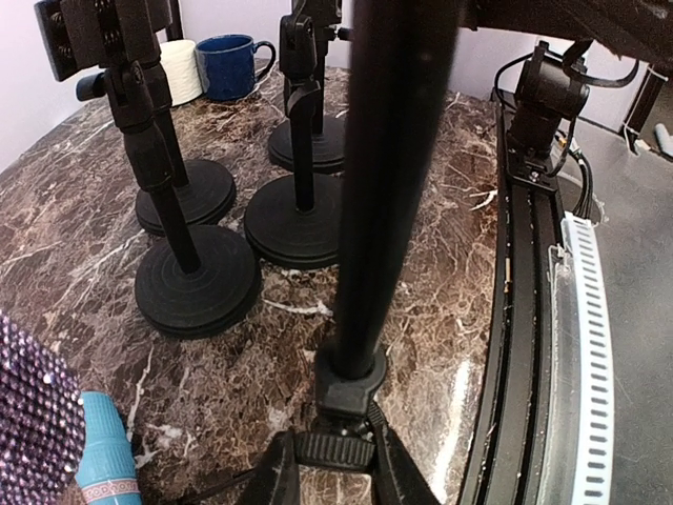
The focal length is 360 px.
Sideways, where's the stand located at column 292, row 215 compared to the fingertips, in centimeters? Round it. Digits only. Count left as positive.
3
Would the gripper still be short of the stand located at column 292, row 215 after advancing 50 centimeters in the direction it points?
no
